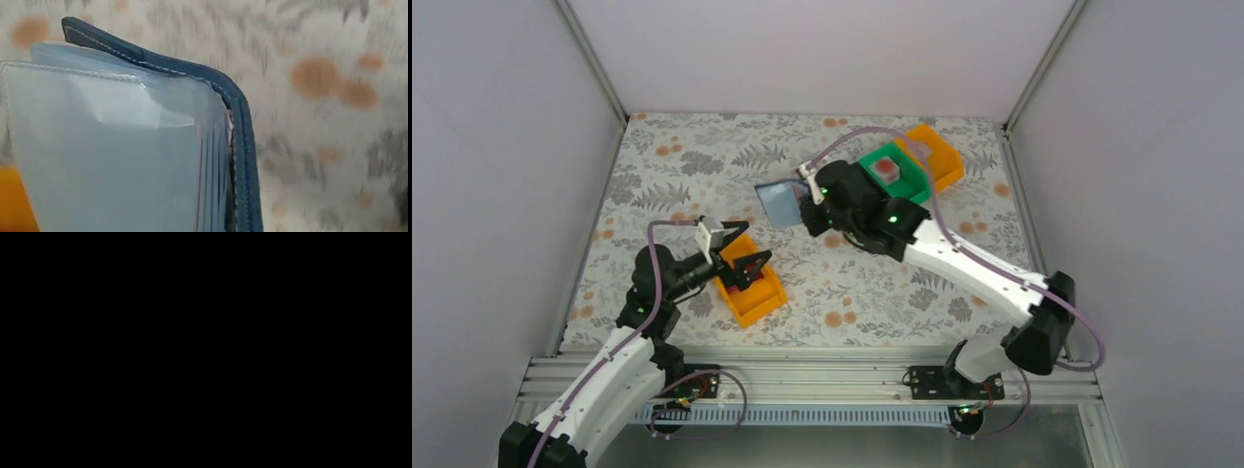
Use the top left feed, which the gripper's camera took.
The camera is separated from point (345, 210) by 14.1 in.
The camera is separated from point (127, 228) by 5.6 in.
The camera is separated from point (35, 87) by 5.4 in.
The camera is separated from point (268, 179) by 14.8 in.
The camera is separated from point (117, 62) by 5.0 in.
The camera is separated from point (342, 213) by 14.1 in.
